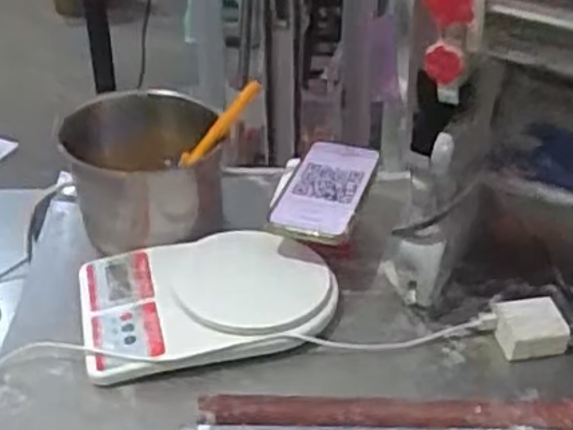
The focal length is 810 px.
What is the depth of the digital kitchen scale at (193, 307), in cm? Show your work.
Endpoints: (82, 324), (335, 276)
Actual size ~ 22.8 cm
Size in the image = sqrt((335 - 82)**2 + (324 - 276)**2) = 258 px
Depth = focal length * actual size / size in the image = 810 * 22.8 / 258 = 71.6 cm
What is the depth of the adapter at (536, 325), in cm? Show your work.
Endpoints: (494, 331), (570, 331)
Actual size ~ 6.9 cm
Size in the image = 570 - 494 = 76 px
Depth = focal length * actual size / size in the image = 810 * 6.9 / 76 = 73.5 cm
